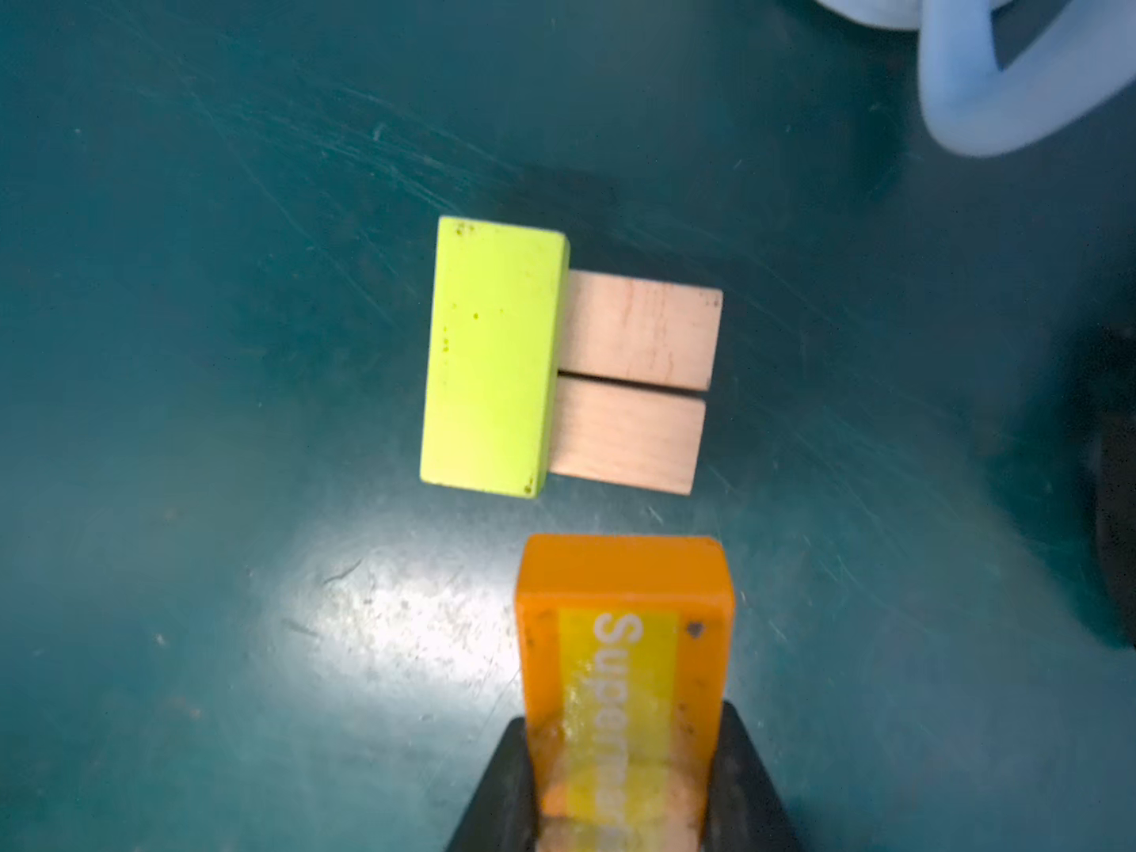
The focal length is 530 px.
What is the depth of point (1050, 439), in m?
0.155
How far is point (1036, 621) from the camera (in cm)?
16.3
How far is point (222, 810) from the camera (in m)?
0.182
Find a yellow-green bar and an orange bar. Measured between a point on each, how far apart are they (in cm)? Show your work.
Yellow-green bar: pixel (502, 265), depth ≈ 12.5 cm
Orange bar: pixel (623, 605), depth ≈ 7.1 cm
Gap across the image ≈ 6.4 cm
Depth gap = 12.5 − 7.1 = 5.4 cm
Total distance = √(gap across the image² + depth gap²) = √(6.4² + 5.4²) = 8.4 cm
